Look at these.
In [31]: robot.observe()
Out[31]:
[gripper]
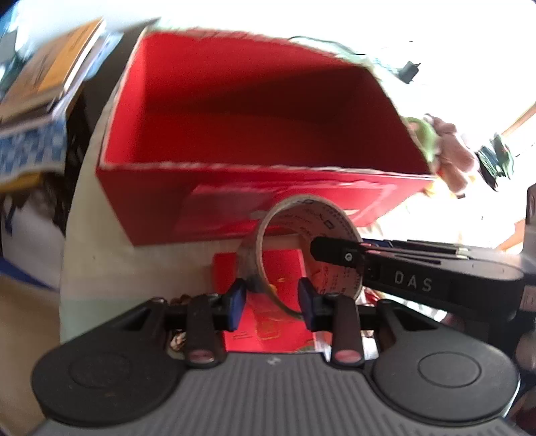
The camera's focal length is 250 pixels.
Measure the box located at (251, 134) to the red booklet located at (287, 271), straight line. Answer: 0.201 m.
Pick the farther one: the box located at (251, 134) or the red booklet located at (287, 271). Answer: The box.
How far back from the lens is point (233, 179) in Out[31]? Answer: 0.152 m.
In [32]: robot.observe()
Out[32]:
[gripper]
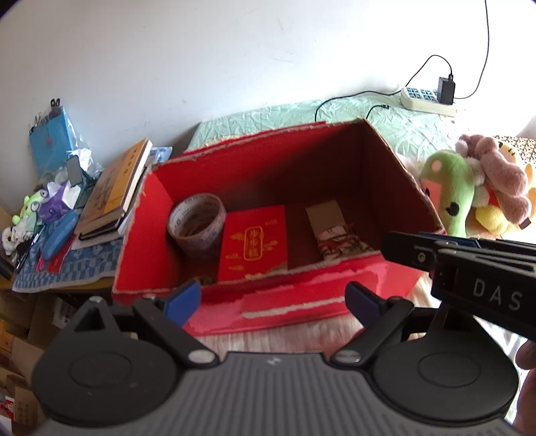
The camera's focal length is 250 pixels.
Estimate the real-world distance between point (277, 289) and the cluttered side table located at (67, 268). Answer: 0.526 m.
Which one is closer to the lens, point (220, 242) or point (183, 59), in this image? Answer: Point (220, 242).
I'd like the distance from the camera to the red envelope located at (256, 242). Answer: 0.298 m.
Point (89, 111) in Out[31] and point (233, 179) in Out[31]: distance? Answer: 0.713 m.
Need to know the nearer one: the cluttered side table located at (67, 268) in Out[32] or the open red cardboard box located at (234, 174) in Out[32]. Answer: The open red cardboard box.
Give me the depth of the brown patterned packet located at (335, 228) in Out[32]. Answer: 0.310 m.
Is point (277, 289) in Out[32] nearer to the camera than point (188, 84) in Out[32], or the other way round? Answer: Point (277, 289) in Out[32].
